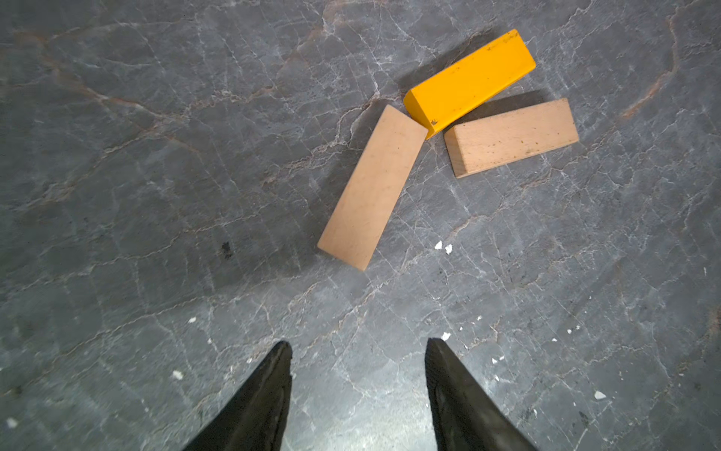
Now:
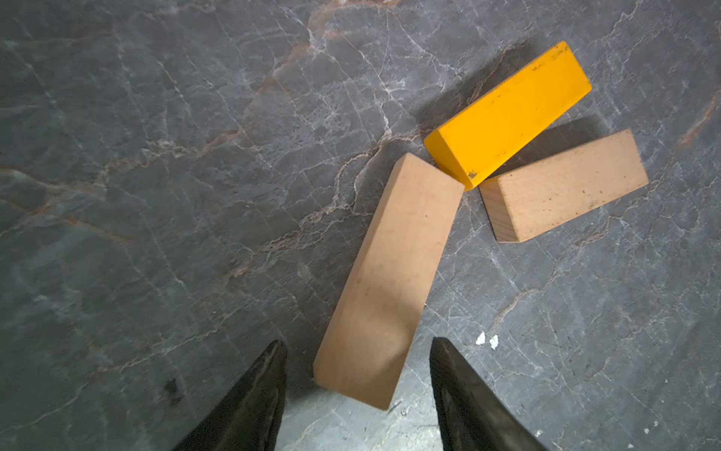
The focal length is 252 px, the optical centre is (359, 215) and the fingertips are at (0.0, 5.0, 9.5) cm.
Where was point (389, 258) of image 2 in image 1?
[370, 173]
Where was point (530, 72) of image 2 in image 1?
[485, 51]
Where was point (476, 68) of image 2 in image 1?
[448, 49]
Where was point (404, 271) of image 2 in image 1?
[380, 183]
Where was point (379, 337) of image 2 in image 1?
[360, 224]
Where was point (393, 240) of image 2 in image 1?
[373, 162]
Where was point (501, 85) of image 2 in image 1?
[461, 60]
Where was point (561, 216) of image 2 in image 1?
[502, 157]
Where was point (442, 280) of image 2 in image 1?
[411, 201]
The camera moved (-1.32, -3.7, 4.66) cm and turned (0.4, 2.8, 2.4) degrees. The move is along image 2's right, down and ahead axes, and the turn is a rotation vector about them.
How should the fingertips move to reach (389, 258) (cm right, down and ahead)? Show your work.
In image 1: (370, 173)
Lens distortion: small, but non-square pixels can throw off triangulation
Depth by eye ≈ 9.8 cm
Right of the camera ≈ 1.2 cm
Down from the camera ≈ 1.5 cm
Offset = (right, down, depth) − fingertips = (1.2, 1.5, 9.8) − (0.0, 5.0, 9.5) = (1.2, -3.5, 0.3) cm
Between the fingers? no
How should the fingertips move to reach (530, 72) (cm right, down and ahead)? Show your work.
In image 1: (485, 51)
Lens distortion: small
With the camera's turn undone = (485, 51) rotated by (-0.4, -2.8, -2.4) degrees = (463, 52)
Shift in x = 463 − 530 = -67 px
Pixels from centre = 463 − 359 = 104 px
Depth = (focal length × move right − pixels from centre × move ahead) ÷ shift = (252 × (-1.32) − 104 × 4.66) ÷ (-67) = (-332.64 − 484.64) ÷ (-67) = -817.28 ÷ (-67) = 12.2 cm
Right of the camera ≈ 8.3 cm
Down from the camera ≈ -6.5 cm
Offset = (right, down, depth) − fingertips = (8.3, -6.5, 12.2) − (0.0, 5.0, 9.5) = (8.3, -11.5, 2.7) cm
Between the fingers? no
